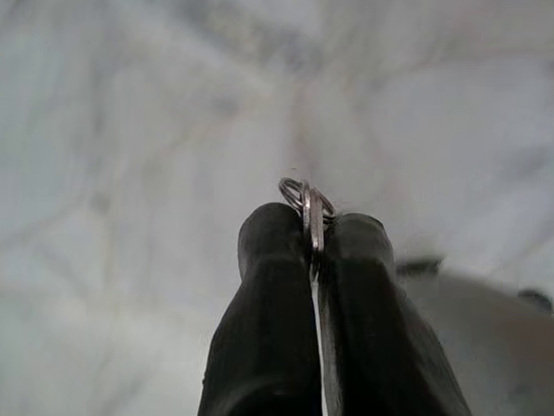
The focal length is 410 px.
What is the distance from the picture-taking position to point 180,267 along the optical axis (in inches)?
25.44

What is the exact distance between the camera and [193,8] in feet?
2.13

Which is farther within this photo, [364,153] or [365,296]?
[364,153]

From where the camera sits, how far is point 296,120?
0.63 m

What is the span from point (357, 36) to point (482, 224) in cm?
34.9

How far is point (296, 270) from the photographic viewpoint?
7.1 centimetres

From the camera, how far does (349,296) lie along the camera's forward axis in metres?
0.07

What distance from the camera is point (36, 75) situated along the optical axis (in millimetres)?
769

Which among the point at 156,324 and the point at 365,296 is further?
the point at 156,324

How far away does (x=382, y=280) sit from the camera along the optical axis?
69 millimetres

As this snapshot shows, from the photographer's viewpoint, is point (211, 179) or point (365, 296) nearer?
point (365, 296)

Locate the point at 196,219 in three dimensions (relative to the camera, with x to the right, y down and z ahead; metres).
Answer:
(-0.128, 0.018, 0.645)

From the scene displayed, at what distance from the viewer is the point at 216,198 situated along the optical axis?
642 mm

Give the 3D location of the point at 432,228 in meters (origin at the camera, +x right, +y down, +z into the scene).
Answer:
(0.239, 0.031, 0.618)

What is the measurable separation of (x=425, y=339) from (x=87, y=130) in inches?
28.72

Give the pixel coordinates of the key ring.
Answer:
[306,200]

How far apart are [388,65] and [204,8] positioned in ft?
1.00

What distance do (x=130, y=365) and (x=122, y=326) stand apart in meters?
0.06
